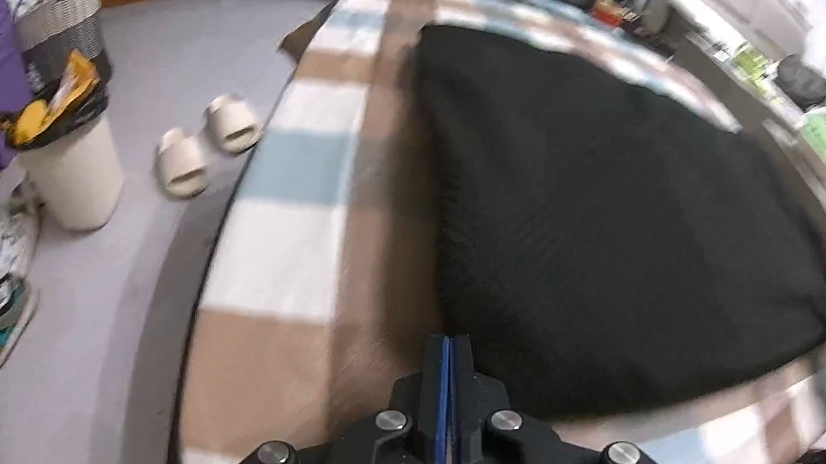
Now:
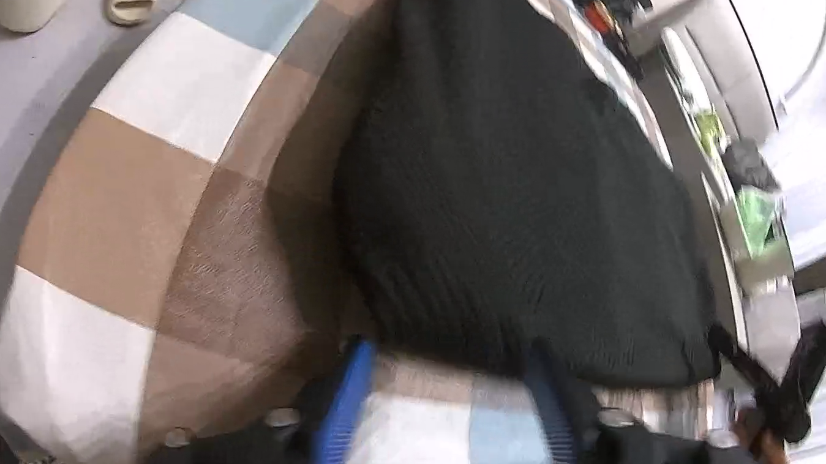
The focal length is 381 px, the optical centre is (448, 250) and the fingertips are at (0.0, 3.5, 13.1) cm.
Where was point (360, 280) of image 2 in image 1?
[494, 376]
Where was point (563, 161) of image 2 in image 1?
[631, 188]
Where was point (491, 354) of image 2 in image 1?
[627, 394]
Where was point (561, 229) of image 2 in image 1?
[651, 256]
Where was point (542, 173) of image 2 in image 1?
[616, 211]
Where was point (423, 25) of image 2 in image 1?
[457, 120]
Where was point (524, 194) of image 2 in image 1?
[605, 241]
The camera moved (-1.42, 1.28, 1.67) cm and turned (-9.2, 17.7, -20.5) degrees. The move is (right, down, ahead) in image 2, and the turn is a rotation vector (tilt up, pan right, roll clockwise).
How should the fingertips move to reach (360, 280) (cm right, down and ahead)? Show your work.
Same point in image 1: (494, 376)
Lens distortion: too large to triangulate
Depth by eye ≈ 14.8 cm
Right of the camera = (x − centre x) × depth ÷ focal length = (360 − 448) × 14.8 ÷ 381 = -3.4 cm
Down from the camera = (y − centre y) × depth ÷ focal length = (280 − 250) × 14.8 ÷ 381 = 1.2 cm
From the fingertips = (right, down, depth) − fingertips = (-3.4, 1.2, 14.8) − (0.0, 3.5, 13.1) = (-3.4, -2.3, 1.7) cm
Between the fingers? no
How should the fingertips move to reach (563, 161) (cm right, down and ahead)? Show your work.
Same point in image 1: (631, 188)
Lens distortion: too large to triangulate
Depth by eye ≈ 27.9 cm
Right of the camera ≈ 8.9 cm
Down from the camera ≈ -6.9 cm
From the fingertips = (right, down, depth) − fingertips = (8.9, -6.9, 27.9) − (0.0, 3.5, 13.1) = (8.9, -10.4, 14.8) cm
Between the fingers? no
